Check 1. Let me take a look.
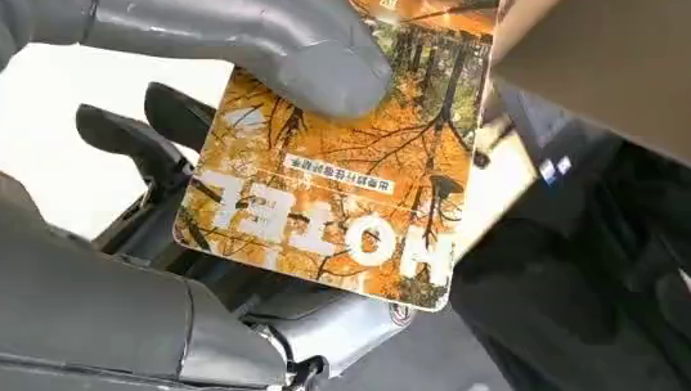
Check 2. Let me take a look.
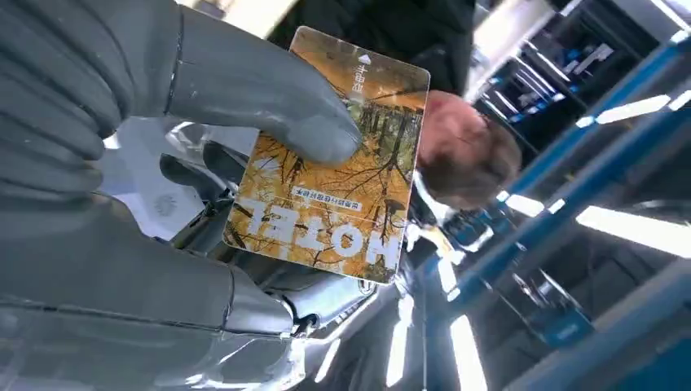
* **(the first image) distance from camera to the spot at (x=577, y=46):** 16.8 inches.
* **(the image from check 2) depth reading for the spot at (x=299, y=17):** 27.6 inches.
